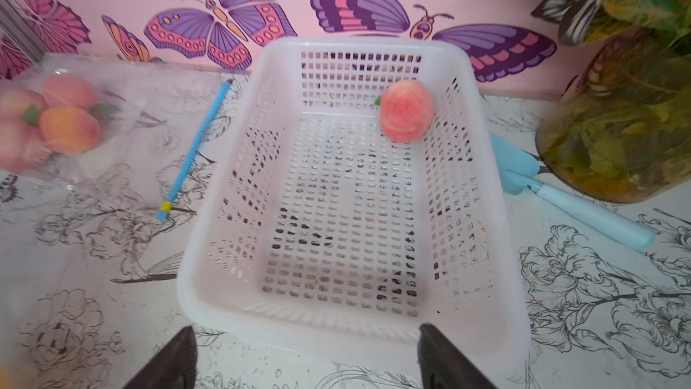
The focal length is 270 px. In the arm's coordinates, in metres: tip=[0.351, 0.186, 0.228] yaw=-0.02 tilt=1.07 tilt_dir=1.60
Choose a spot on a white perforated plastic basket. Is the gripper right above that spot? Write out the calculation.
White perforated plastic basket: pixel (349, 241)
Spot straight below the gripper: (328, 374)
Offset right in the picture ≈ 0.030 m
Offset up in the picture ≈ 0.128 m
Picture right, in the arm's axes = (cos(yaw), sin(yaw)) = (cos(-0.02), sin(-0.02)) = (1.000, -0.020)
Picture up, in the arm's axes = (-sin(yaw), cos(yaw)) = (0.020, 1.000)
Move = offset right · picture right + offset up · picture up = 0.030 · (1.000, -0.020) + 0.128 · (0.020, 1.000) = (0.033, 0.127) m
New position = tip + move = (0.351, 0.186) + (0.033, 0.127) = (0.384, 0.313) m
Length of the move = √(0.033² + 0.127²) = 0.131 m
Lined up (within 0.02 m)? 0.131 ≥ 0.02, so no
